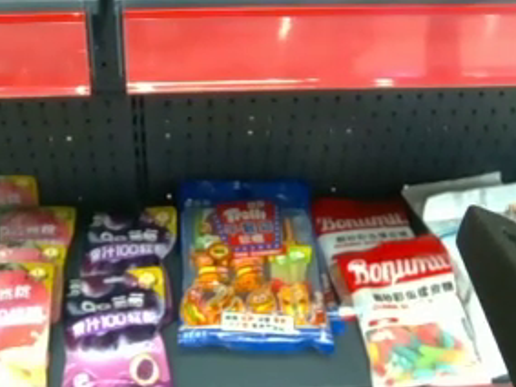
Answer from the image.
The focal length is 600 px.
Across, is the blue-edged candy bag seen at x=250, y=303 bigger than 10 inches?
Nope
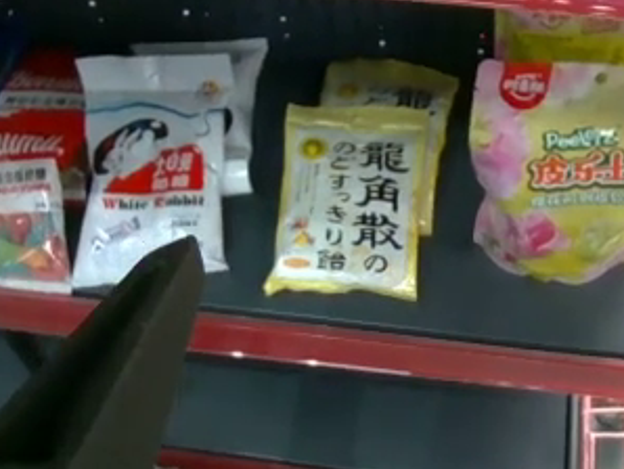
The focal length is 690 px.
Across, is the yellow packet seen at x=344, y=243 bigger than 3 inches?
Yep
